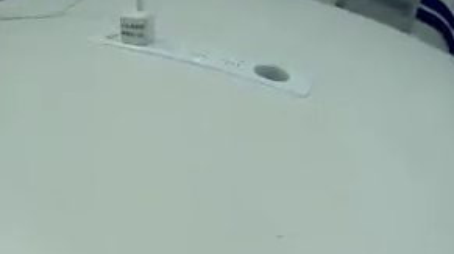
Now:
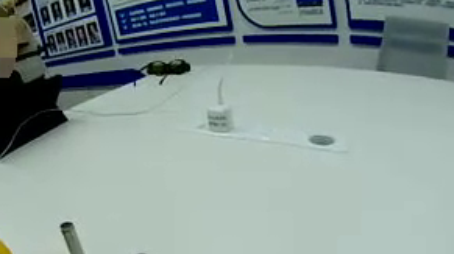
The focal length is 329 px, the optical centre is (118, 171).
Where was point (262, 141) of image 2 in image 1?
[189, 63]
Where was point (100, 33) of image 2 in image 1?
out of view
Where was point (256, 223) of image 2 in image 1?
[159, 195]
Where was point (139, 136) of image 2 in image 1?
[34, 45]
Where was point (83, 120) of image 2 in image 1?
out of view
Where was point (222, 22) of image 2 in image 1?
out of view
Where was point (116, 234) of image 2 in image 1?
out of view
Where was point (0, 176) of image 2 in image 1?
out of view
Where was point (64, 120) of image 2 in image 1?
out of view
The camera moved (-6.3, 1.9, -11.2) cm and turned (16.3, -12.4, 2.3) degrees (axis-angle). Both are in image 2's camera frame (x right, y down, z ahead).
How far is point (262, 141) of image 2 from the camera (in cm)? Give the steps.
Same point in image 1: (189, 63)
Lens distortion: too large to triangulate
Estimated depth ≈ 45.7 cm
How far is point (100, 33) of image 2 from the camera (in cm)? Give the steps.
Same point in image 1: out of view, so can't triangulate
Estimated depth ≈ 300.5 cm
